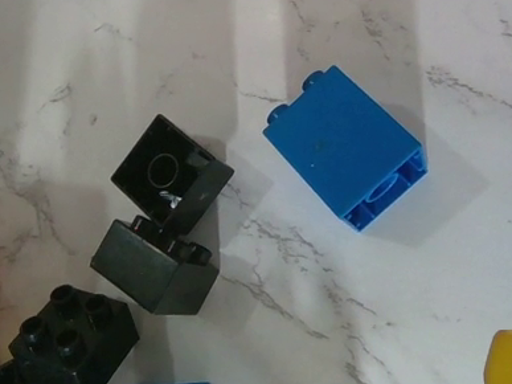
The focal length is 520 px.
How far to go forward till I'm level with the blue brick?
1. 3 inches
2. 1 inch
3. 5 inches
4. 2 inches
1
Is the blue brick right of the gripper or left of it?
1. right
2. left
1
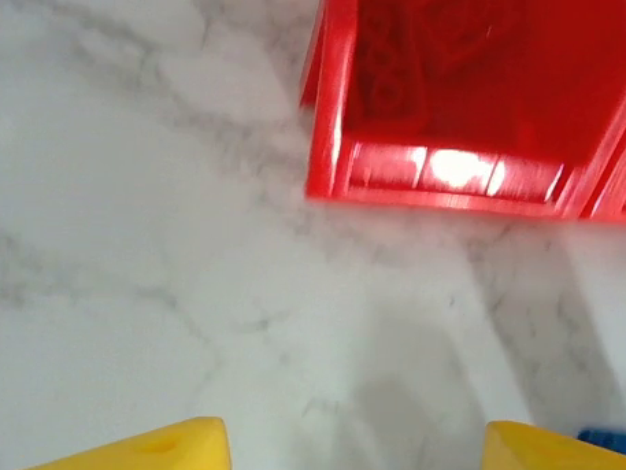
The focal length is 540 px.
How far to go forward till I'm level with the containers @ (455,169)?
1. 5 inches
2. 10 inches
1
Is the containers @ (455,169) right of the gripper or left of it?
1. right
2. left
1
